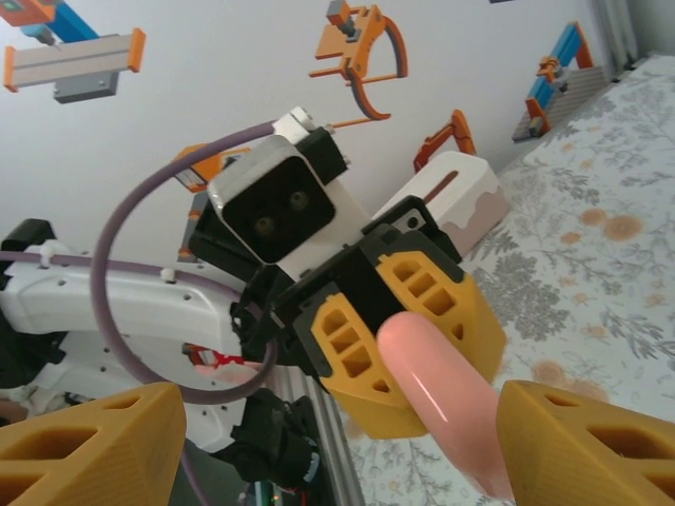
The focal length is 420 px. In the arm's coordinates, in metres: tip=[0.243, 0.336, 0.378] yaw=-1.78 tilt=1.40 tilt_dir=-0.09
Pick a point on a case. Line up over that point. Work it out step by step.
Case: pixel (443, 395)
Going straight down, the gripper lands: below the picture
Gap right in the picture ≈ 0.014 m
Gap up in the picture ≈ 0.012 m
Picture right, in the arm's axes = (cos(yaw), sin(yaw)) = (cos(-1.78), sin(-1.78)) = (-0.208, -0.978)
Picture up, in the arm's axes = (-sin(yaw), cos(yaw)) = (0.978, -0.208)
Move = gap right · picture right + gap up · picture up = 0.014 · (-0.208, -0.978) + 0.012 · (0.978, -0.208) = (0.009, -0.016) m
New position = tip + move = (0.243, 0.336) + (0.009, -0.016) = (0.252, 0.320) m
Length of the move = √(0.009² + (-0.016)²) = 0.018 m
Already lined up (within 0.02 m)? 0.018 < 0.02, so yes
